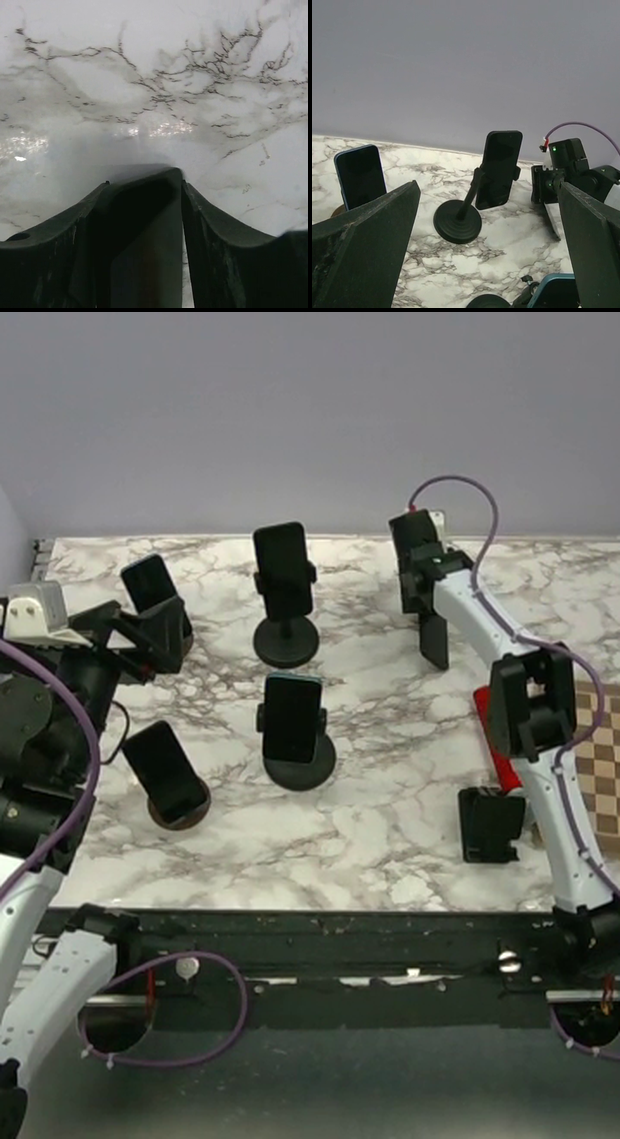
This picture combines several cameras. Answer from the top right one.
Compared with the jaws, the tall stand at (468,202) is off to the left.
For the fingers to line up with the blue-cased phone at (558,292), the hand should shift 3 inches to the right.
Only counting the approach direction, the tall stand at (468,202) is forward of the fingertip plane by 7 inches.
